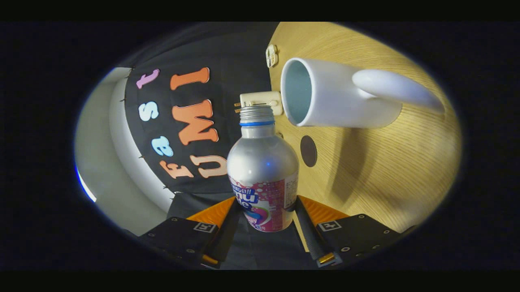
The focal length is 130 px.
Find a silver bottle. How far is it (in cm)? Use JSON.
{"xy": [262, 158], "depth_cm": 9.9}
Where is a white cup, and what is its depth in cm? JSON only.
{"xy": [338, 94], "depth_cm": 6.7}
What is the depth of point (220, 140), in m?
0.921
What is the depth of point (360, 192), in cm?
12.8
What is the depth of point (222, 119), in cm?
83.7
